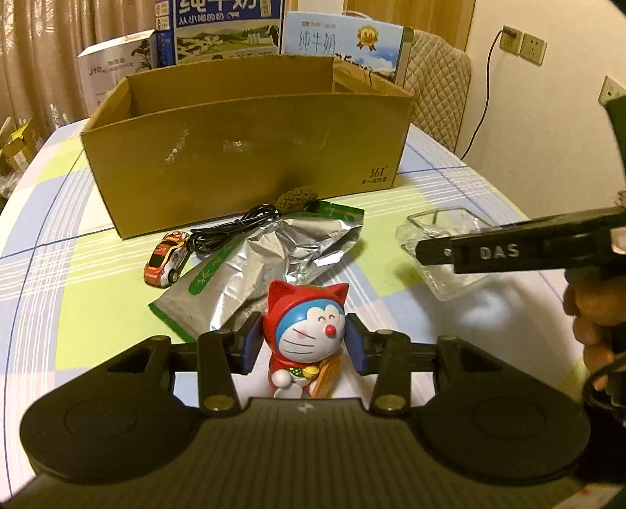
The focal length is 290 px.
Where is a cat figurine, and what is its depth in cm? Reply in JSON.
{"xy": [305, 318], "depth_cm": 13.3}
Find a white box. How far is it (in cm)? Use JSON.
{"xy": [105, 62], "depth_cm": 31.9}
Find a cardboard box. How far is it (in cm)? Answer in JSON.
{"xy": [246, 131], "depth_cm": 24.0}
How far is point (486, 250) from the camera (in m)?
0.123
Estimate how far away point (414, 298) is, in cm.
24.8
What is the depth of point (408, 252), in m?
0.218
